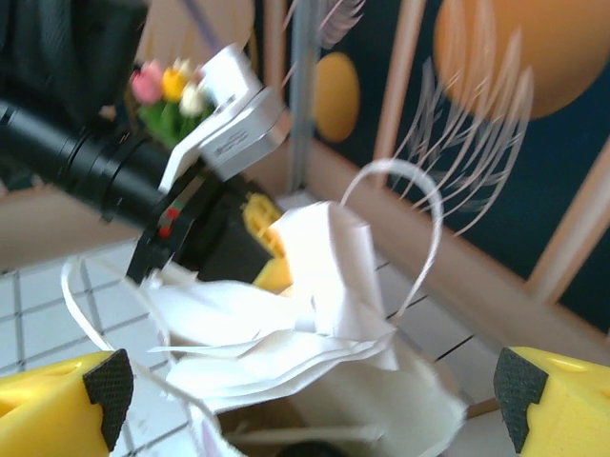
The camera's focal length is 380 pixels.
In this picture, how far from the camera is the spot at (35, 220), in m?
0.696 m
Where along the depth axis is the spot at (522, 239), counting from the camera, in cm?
52.9 cm
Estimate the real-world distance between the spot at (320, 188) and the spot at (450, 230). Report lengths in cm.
37.8 cm
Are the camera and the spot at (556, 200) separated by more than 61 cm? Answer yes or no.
no
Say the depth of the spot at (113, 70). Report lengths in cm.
19.7 cm
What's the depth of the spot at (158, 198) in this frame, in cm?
22.2 cm
